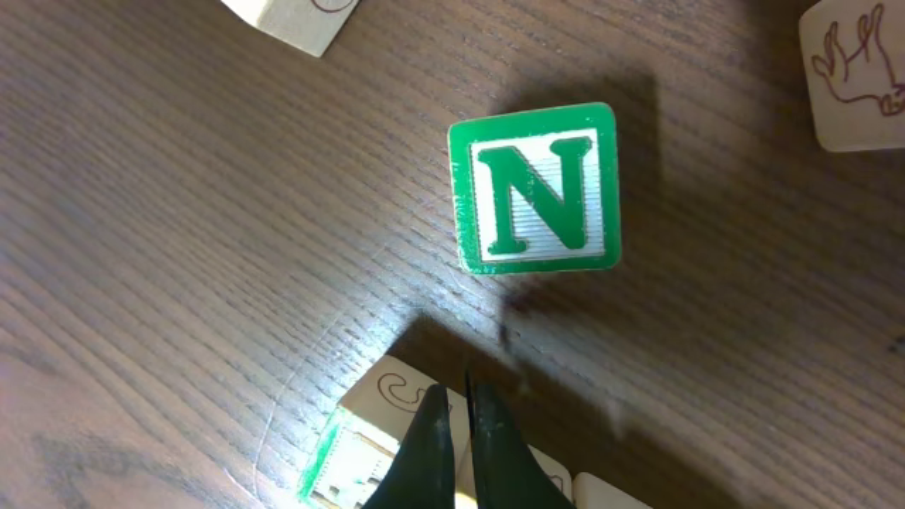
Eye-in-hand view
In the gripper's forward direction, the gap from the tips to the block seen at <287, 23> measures 3.7 cm.
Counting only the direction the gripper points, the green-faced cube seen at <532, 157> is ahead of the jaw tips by 0.9 cm.
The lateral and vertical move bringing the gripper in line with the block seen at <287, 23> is 3.4 cm to the left and 7.5 cm up.
